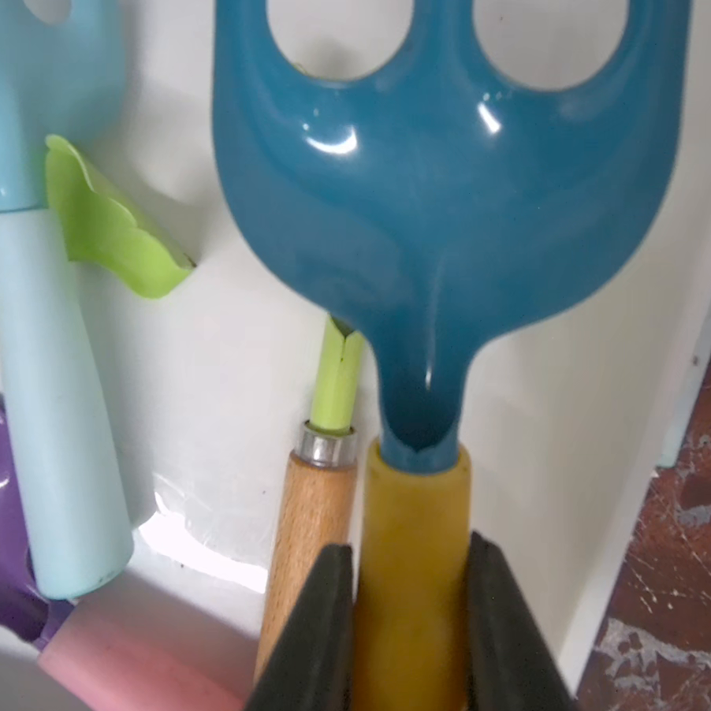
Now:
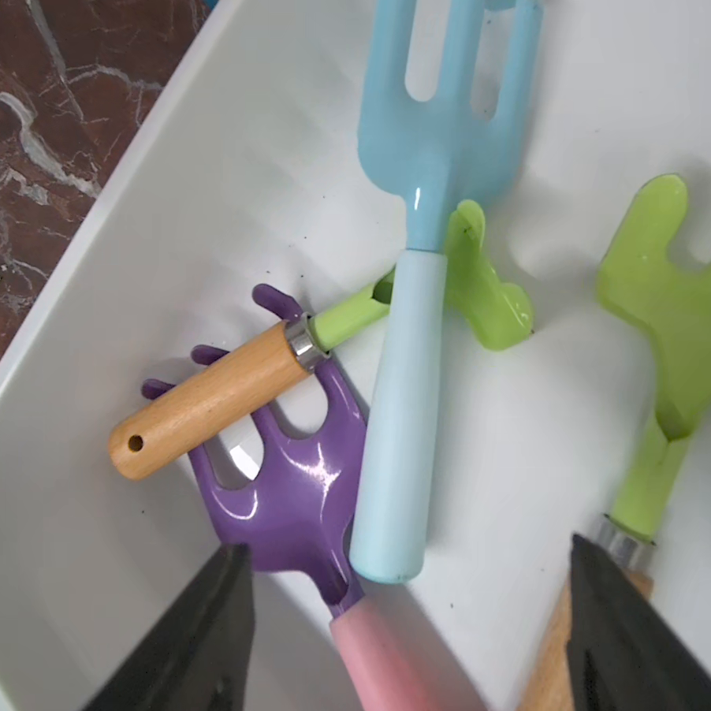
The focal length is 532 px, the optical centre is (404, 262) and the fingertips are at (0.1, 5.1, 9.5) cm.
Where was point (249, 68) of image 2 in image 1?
out of view
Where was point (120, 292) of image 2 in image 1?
out of view
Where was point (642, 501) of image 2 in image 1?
[334, 399]
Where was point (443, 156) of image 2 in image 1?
[2, 80]
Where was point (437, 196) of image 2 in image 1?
[11, 136]
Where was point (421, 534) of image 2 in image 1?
[121, 519]
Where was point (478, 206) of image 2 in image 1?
[68, 141]
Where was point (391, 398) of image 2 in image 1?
[29, 397]
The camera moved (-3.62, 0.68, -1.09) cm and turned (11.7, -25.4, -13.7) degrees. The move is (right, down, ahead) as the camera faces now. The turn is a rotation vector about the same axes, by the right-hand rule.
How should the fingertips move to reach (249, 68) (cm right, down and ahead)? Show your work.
In image 1: out of view, so can't triangulate
Depth by eye ≈ 17.8 cm
Right of the camera ≈ -5.2 cm
Down from the camera ≈ -6.1 cm
Offset = (right, down, depth) - fingertips = (-5.2, -6.1, 17.8) - (0.1, 5.1, 9.5) = (-5.3, -11.2, 8.3) cm
Between the fingers? no
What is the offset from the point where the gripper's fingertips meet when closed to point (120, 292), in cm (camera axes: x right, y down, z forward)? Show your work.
In image 1: out of view, so can't triangulate
Depth by eye ≈ 18.2 cm
Right of the camera = (x - centre x) × depth / focal length = (120 - 404) × 18.2 / 532 = -9.7 cm
Down from the camera = (y - centre y) × depth / focal length = (292 - 262) × 18.2 / 532 = 1.0 cm
Offset = (right, down, depth) - fingertips = (-9.7, 1.0, 18.2) - (0.1, 5.1, 9.5) = (-9.8, -4.1, 8.7) cm
Between the fingers? no
